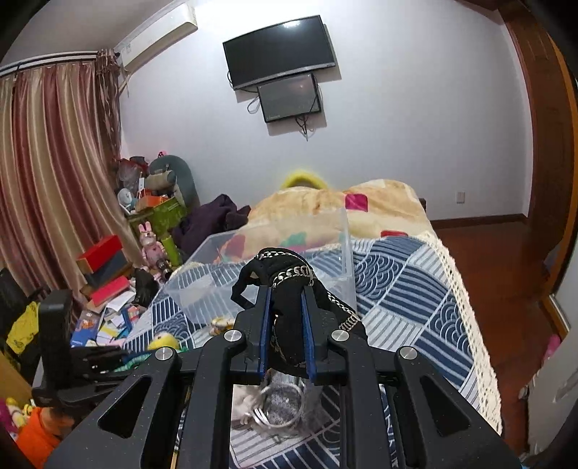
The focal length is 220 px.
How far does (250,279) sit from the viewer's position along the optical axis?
0.15 meters

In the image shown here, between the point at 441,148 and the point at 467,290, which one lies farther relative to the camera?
the point at 441,148

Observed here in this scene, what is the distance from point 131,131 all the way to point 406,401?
2.52 metres

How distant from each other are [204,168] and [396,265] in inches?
70.02

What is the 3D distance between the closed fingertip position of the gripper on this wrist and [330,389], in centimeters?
12.3

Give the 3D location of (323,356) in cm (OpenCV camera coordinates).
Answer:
(1.4, 4.0, 6.8)

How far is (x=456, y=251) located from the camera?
1232 mm

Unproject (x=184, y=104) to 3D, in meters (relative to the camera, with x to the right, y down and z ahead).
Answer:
(-0.809, -1.126, 1.480)

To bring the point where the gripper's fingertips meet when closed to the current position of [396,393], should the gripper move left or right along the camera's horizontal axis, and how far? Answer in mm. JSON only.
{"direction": "right", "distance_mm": 37}

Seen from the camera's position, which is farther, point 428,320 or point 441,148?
point 441,148

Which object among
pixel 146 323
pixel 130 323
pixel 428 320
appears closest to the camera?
pixel 428 320

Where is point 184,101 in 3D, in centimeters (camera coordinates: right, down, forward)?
(-80.8, -114.5, 146.8)

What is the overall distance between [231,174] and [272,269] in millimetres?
1714

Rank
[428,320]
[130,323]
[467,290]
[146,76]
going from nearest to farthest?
[428,320] → [130,323] → [467,290] → [146,76]

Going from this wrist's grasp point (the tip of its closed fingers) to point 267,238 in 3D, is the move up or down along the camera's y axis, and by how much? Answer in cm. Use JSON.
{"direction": "up", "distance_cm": 3.9}

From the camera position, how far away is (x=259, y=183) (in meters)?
1.69

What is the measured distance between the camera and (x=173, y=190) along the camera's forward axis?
168.1cm

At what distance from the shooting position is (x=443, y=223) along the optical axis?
1.47 meters

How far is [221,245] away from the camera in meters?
0.42

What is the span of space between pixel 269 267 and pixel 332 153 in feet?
4.97

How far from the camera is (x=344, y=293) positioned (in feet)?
0.69

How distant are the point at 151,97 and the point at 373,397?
2322 millimetres

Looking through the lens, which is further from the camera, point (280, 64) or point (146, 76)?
point (146, 76)

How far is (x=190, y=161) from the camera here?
171.7 centimetres

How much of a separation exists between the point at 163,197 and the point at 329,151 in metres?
1.34

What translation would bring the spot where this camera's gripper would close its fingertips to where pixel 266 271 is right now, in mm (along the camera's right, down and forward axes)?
(-11, -18, 1)

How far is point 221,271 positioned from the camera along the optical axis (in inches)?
16.90
